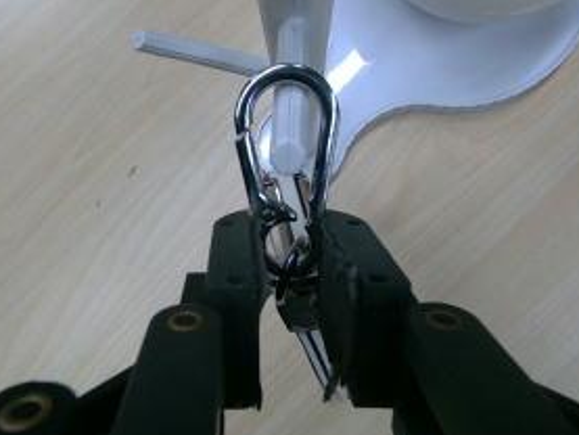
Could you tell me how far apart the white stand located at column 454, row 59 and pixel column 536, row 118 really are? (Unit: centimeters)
approx 6.6 cm
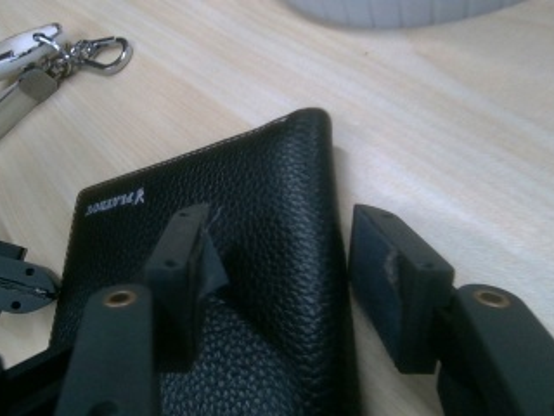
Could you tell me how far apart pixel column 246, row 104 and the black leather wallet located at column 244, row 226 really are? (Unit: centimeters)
approx 6.4 cm
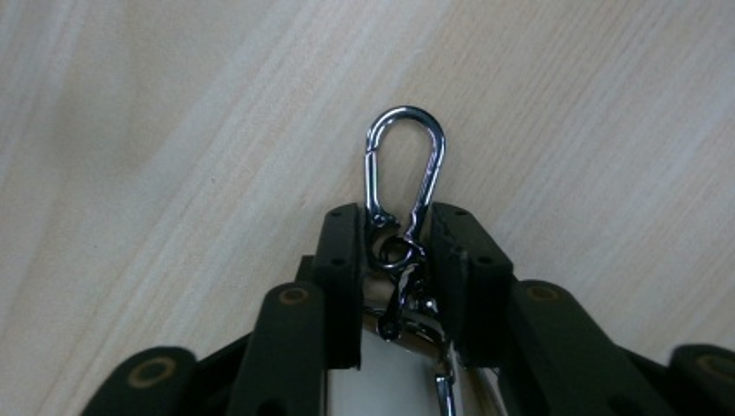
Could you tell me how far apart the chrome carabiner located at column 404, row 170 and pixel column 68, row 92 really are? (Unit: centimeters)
approx 9.9 cm
